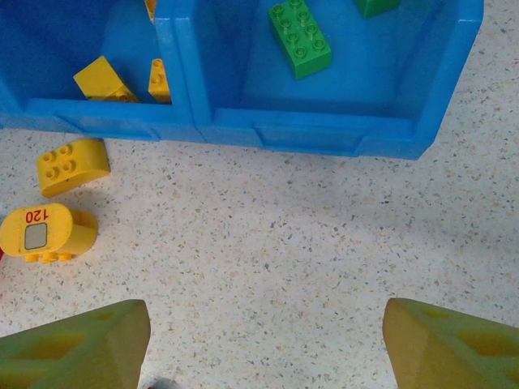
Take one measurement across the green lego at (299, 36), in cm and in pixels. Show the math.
Real span ≈ 3.2 cm
Edges: (281, 45), (318, 28)
Span in the image = √((318 − 281)² + (45 − 28)²) = 41 px
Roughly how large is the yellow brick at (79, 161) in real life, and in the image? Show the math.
Real span ≈ 5.9 cm
Edges: (39, 178), (105, 151)
Span in the image = √((105 − 39)² + (178 − 151)²) = 71 px
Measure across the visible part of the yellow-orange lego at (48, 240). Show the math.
Real span ≈ 4.5 cm
Edges: (48, 204), (48, 262)
Span in the image = 262 − 204 = 58 px
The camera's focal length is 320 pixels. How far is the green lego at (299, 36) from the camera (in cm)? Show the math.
Depth = focal length × real span / span in the image = 320 × 3.2 / 41 = 25.0 cm
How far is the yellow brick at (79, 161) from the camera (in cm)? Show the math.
Depth = focal length × real span / span in the image = 320 × 5.9 / 71 = 26.6 cm
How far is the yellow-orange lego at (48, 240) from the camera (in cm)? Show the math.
Depth = focal length × real span / span in the image = 320 × 4.5 / 58 = 24.8 cm
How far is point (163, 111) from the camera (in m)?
0.221
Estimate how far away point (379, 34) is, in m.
0.270
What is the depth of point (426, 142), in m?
0.189
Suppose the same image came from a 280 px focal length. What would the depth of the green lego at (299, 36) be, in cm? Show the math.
Depth = focal length × real span / span in the image = 280 × 3.2 / 41 = 21.9 cm
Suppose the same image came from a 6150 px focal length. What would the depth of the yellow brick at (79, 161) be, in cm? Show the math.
Depth = focal length × real span / span in the image = 6150 × 5.9 / 71 = 511.1 cm
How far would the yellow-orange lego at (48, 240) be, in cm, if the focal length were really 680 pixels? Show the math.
Depth = focal length × real span / span in the image = 680 × 4.5 / 58 = 52.8 cm
